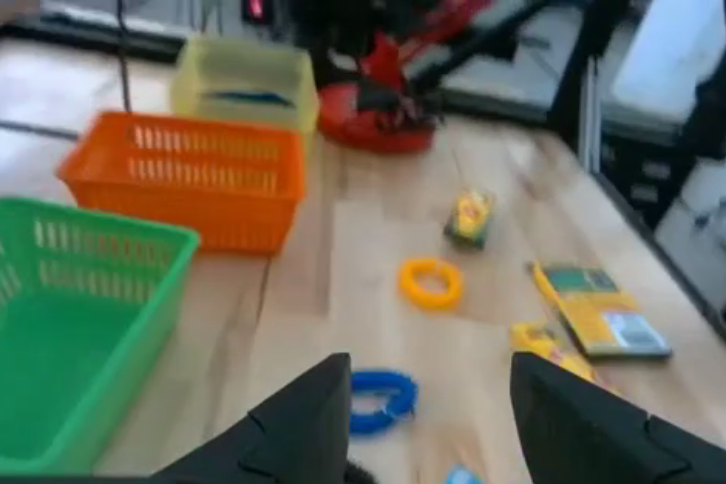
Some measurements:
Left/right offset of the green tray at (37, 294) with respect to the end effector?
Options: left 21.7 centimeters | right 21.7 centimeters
left 21.7 centimeters
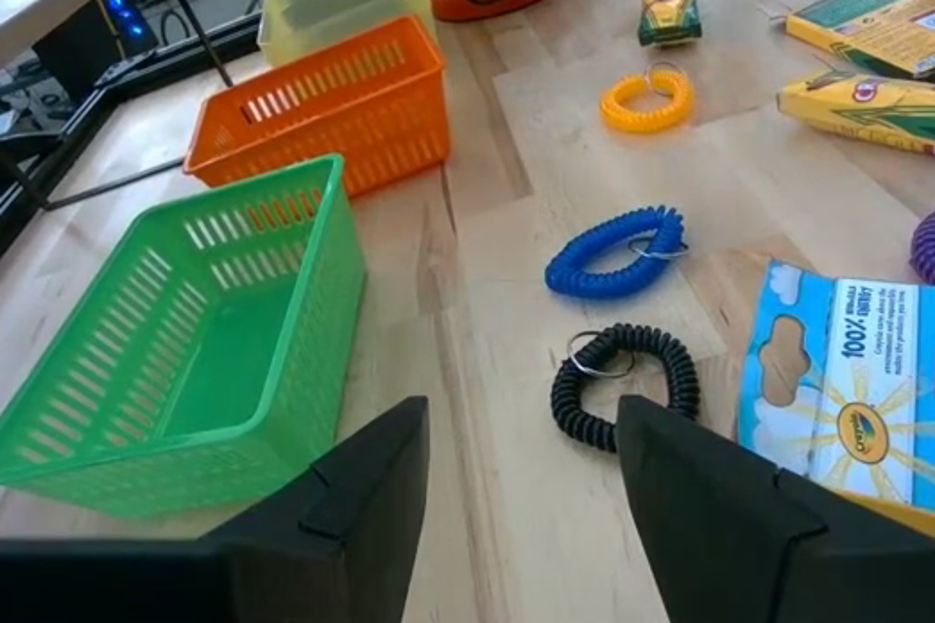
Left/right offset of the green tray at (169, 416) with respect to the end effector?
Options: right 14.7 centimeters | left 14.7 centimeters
left 14.7 centimeters
